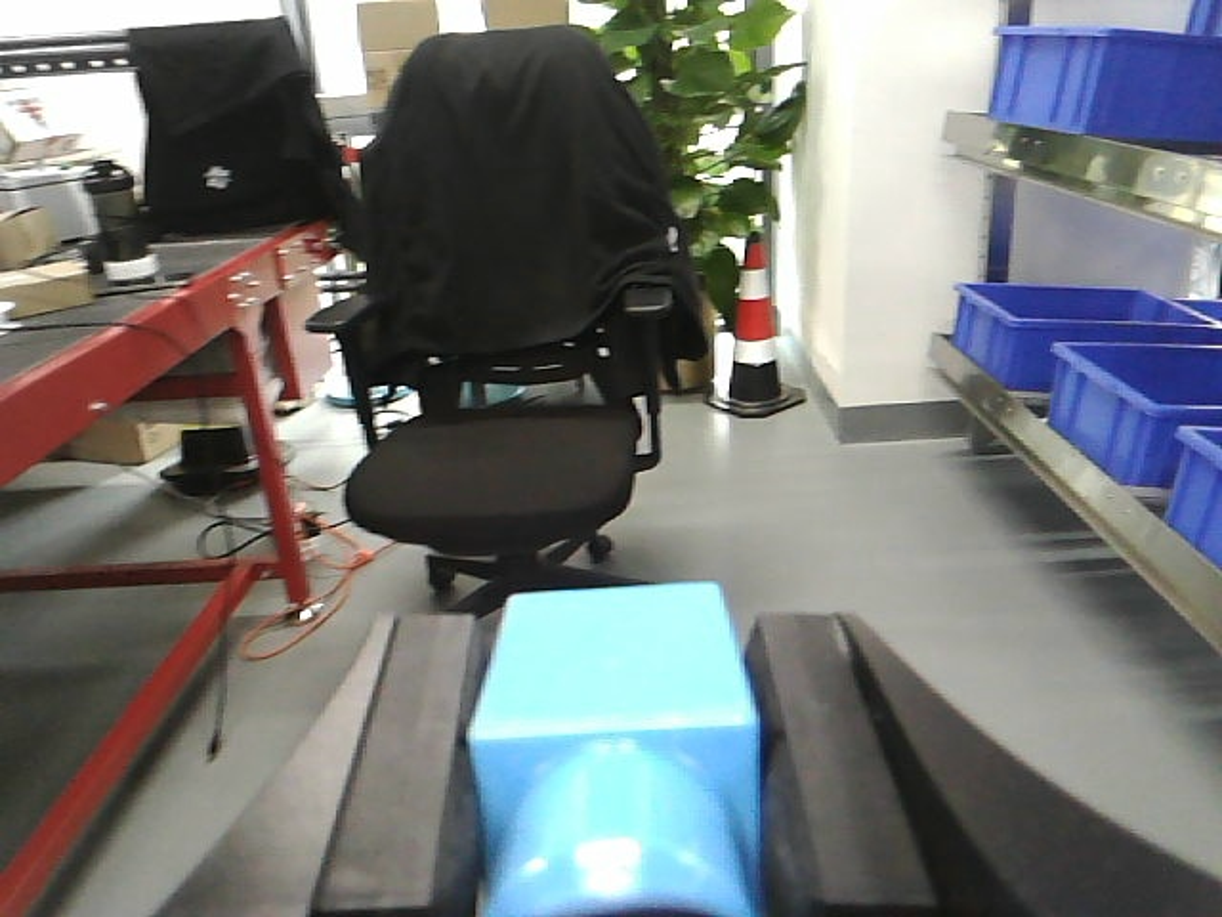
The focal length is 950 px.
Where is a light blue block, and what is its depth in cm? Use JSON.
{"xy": [613, 734], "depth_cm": 8.9}
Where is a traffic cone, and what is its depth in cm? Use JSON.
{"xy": [757, 392], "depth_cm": 288.8}
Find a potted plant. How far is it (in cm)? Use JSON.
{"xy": [680, 56], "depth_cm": 261.0}
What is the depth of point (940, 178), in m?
2.34
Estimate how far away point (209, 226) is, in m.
2.16
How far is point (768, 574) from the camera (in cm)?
207.1
